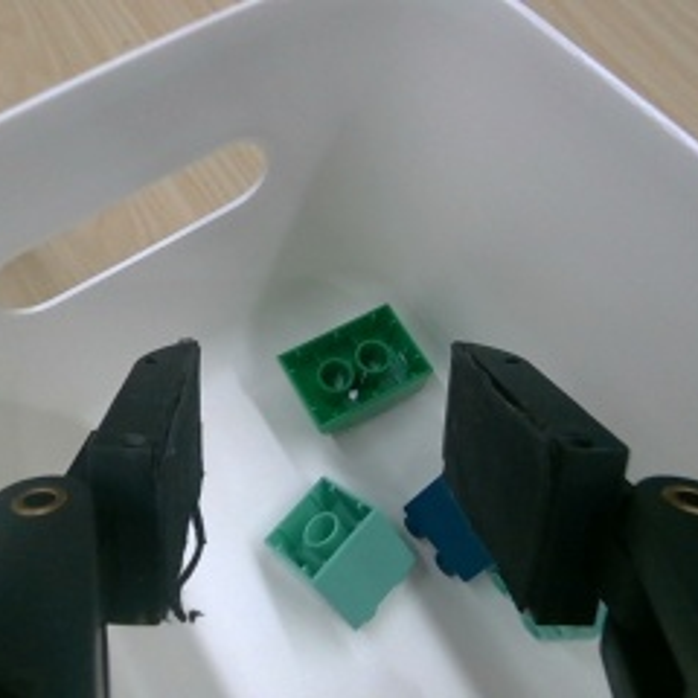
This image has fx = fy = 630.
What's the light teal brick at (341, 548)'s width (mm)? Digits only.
40
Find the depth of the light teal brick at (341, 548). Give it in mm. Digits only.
199
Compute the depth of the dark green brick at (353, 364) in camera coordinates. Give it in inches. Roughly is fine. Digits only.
9
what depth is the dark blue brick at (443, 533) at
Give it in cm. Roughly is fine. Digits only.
21
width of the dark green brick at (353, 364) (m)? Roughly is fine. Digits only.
0.05
